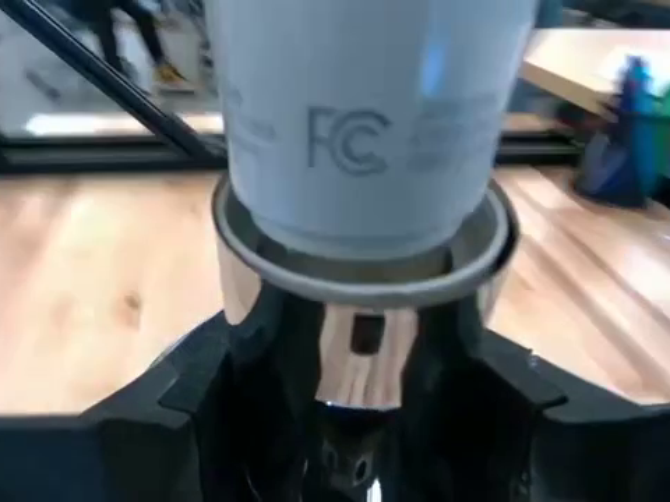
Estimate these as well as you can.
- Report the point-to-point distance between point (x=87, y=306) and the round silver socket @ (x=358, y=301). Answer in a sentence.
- Measured point to point, point (x=87, y=306) and the round silver socket @ (x=358, y=301) are 31.1cm apart.
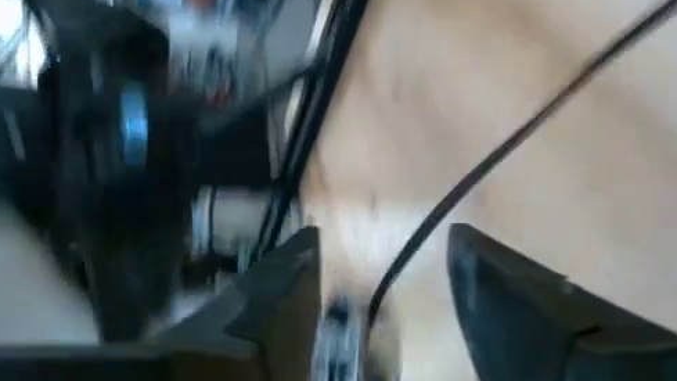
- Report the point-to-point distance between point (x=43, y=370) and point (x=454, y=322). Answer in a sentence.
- Measured point to point, point (x=43, y=370) and point (x=454, y=322) are 32.0cm apart.
